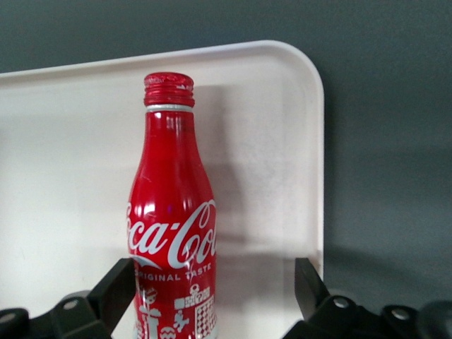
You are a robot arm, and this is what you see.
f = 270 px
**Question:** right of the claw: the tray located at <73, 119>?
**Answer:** No

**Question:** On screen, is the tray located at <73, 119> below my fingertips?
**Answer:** No.

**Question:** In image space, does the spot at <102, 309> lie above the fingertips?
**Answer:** No.

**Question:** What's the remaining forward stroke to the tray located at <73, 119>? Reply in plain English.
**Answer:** In the gripper's forward direction, the gap from the tips to the tray located at <73, 119> measures 6.4cm.

